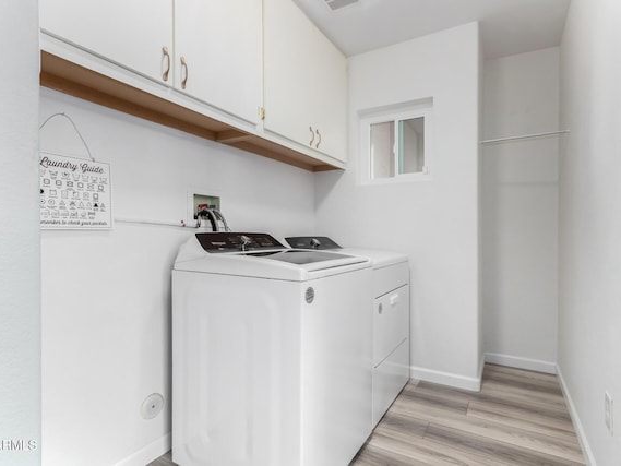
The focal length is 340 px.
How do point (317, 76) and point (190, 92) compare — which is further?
point (317, 76)

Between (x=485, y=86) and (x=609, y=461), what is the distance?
2.57 metres

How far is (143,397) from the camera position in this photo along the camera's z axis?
151 cm

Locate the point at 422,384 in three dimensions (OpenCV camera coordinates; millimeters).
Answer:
(788, 1064, 2368)

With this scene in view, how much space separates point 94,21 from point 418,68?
2061 millimetres

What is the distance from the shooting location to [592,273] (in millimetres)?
1510

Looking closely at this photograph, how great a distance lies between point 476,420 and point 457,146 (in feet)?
5.55

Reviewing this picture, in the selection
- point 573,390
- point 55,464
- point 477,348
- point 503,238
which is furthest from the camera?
point 503,238

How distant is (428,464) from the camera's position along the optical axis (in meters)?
1.54

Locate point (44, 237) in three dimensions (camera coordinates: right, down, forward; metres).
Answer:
(-0.94, 0.02, 1.19)

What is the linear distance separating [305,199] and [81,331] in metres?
1.79

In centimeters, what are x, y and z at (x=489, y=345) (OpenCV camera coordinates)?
(147, 92, 277)

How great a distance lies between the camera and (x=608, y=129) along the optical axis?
1.33 m

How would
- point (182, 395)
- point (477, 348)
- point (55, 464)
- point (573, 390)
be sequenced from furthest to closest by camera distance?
point (477, 348) > point (573, 390) > point (182, 395) > point (55, 464)

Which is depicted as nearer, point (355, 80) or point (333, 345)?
point (333, 345)

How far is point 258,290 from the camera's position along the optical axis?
1297 millimetres

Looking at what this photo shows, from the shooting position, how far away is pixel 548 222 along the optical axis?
2556 millimetres

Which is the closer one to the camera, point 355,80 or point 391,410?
point 391,410

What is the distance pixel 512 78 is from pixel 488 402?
2406 mm

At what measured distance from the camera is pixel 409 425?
6.08ft

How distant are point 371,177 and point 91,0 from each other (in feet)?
6.78

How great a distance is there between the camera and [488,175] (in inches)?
108

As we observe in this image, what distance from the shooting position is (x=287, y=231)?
98.1 inches
